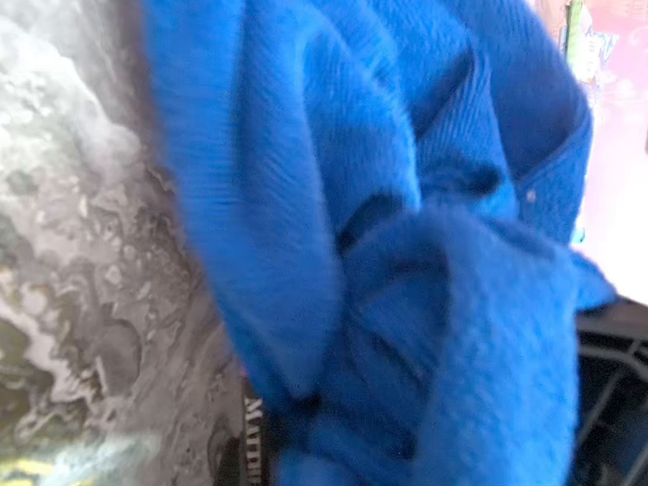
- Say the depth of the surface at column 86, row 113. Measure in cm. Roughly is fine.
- 7 centimeters.
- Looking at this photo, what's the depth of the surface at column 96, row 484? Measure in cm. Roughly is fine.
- 8 centimeters.
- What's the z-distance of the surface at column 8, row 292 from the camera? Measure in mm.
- 59 millimeters.
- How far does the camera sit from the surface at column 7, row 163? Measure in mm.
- 56 millimeters.
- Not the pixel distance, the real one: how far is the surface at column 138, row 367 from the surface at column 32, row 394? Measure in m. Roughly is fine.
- 0.02 meters.
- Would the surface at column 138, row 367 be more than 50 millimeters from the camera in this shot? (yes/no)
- Yes.
